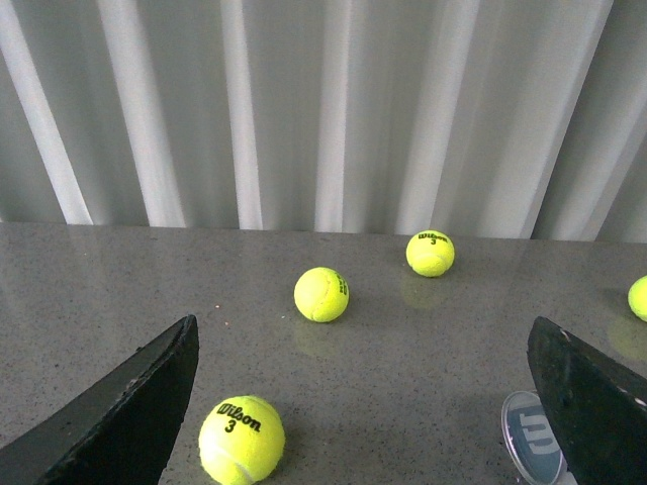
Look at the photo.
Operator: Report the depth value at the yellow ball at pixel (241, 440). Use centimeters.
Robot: ~30.2 centimeters
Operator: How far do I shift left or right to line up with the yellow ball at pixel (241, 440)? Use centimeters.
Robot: left by 7.0 centimeters
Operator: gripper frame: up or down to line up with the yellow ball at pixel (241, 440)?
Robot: down
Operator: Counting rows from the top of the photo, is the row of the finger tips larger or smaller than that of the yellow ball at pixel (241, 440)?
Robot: smaller
